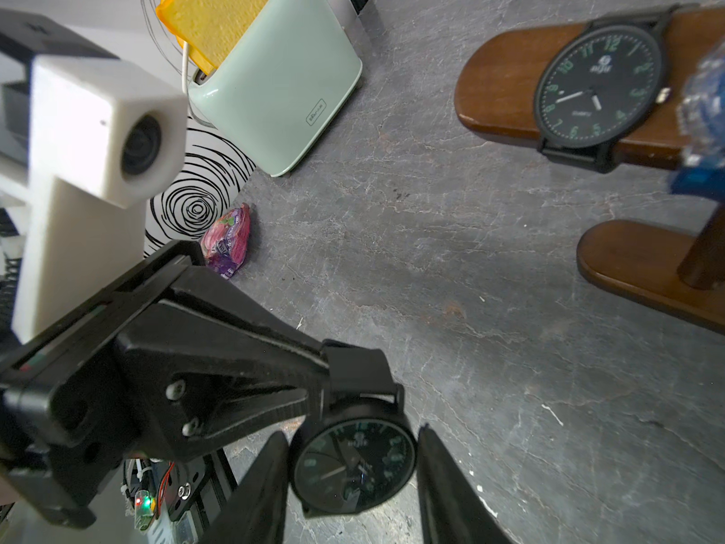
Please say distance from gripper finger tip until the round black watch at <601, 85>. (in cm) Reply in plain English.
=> Straight-line range from the fingertips to the round black watch at <601, 85>: 14.9 centimeters.
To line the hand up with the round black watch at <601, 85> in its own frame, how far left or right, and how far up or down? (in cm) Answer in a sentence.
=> The sideways and vertical offset from the gripper's axis to the round black watch at <601, 85> is 9.2 centimeters to the right and 9.5 centimeters up.
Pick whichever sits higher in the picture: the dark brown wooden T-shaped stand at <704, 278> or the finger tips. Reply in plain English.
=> The dark brown wooden T-shaped stand at <704, 278> is higher in the picture.
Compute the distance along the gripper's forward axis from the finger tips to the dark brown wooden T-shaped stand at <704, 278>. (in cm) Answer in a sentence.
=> The approach depth from the fingertips to the dark brown wooden T-shaped stand is about 9.1 centimeters.
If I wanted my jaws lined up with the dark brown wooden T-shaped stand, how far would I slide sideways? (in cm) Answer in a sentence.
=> The arm's lateral step to align the jaws with the dark brown wooden T-shaped stand is 19.8 centimeters to the right.
